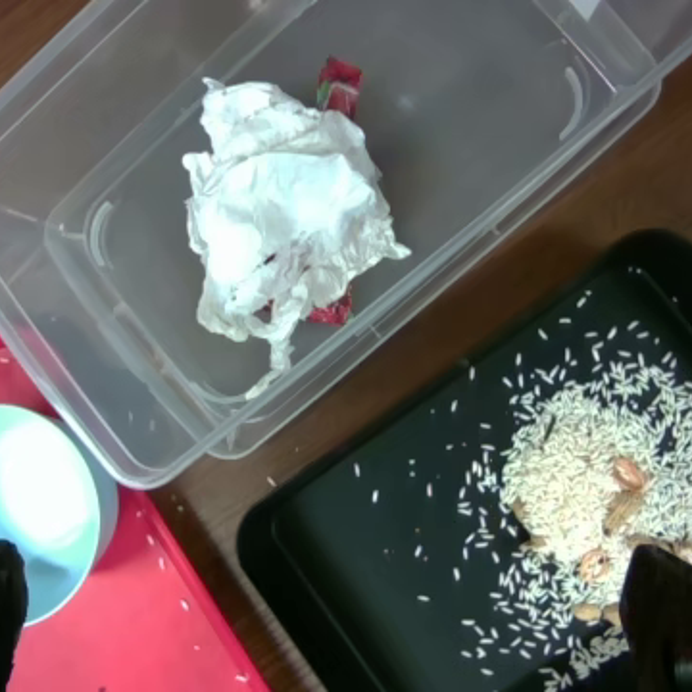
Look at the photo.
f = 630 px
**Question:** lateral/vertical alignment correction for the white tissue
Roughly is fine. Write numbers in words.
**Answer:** left by two centimetres, then up by zero centimetres

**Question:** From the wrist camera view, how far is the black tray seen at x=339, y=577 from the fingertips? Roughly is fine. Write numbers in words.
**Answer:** twenty-seven centimetres

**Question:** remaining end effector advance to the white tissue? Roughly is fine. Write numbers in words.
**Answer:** twenty-four centimetres

